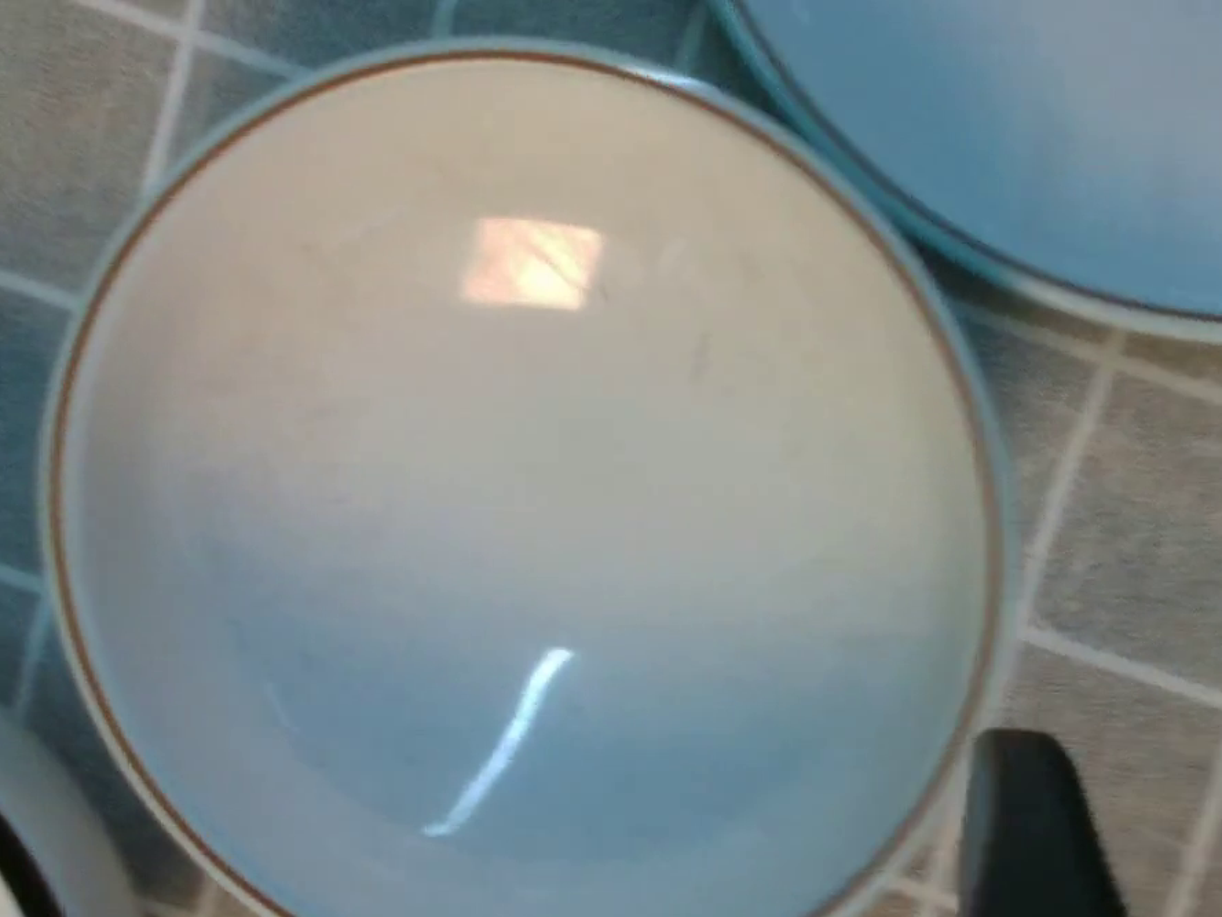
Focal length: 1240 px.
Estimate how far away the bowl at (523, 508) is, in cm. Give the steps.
Actual size ~ 14.3 cm
Edge pixels: (47, 517), (1003, 517)
Apparent size = 1003 - 47 = 956 px
Depth = focal length * actual size / apparent size = 1240 * 14.3 / 956 = 18.5 cm
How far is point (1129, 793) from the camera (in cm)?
20.4
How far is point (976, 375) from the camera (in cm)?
18.9
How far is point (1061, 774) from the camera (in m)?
0.104
